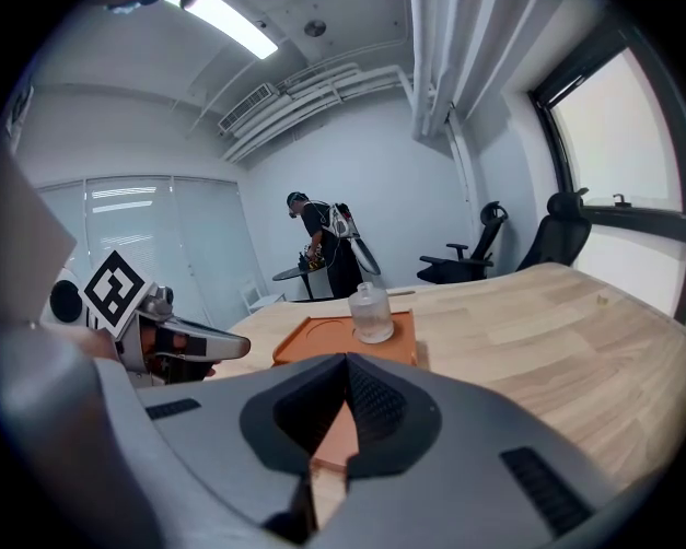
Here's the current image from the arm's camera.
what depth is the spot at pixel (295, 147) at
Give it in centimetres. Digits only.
202
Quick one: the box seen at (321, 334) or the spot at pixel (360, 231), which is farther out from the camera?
spot at pixel (360, 231)
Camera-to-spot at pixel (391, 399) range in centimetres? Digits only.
7
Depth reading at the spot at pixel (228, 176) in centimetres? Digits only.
207
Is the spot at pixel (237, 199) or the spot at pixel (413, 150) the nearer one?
spot at pixel (413, 150)
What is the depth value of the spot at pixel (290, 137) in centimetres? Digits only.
201
